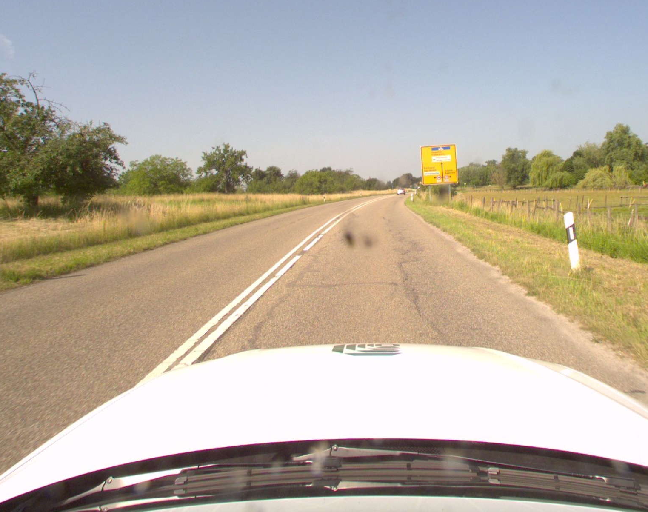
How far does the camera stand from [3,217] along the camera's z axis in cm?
2096

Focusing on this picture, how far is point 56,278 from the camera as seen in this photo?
823 cm

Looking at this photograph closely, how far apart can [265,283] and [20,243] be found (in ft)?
23.0

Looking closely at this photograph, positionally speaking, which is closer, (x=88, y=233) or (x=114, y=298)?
(x=114, y=298)

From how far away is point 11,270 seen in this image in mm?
7941

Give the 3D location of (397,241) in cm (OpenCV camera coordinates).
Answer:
(209, -41, 1150)

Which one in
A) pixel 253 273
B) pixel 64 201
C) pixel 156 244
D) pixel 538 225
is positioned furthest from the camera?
pixel 64 201

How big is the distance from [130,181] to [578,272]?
246 ft

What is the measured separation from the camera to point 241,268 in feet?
27.6

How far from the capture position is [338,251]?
10.0 meters

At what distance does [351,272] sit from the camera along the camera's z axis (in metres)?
7.62

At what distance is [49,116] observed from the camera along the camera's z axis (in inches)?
861

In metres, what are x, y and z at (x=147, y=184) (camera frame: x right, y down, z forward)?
(-27.72, -11.40, 67.38)

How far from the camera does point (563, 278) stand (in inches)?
230

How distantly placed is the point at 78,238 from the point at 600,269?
12650mm

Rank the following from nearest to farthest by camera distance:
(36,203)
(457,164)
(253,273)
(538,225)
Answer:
(253,273) < (538,225) < (36,203) < (457,164)

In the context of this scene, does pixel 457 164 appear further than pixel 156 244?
Yes

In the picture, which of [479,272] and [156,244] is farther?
[156,244]

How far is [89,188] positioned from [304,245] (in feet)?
57.8

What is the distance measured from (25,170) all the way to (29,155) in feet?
2.58

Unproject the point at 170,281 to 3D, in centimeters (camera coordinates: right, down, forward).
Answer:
(-258, 39, 750)

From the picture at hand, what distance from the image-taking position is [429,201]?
126ft

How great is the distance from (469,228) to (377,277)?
8093 millimetres
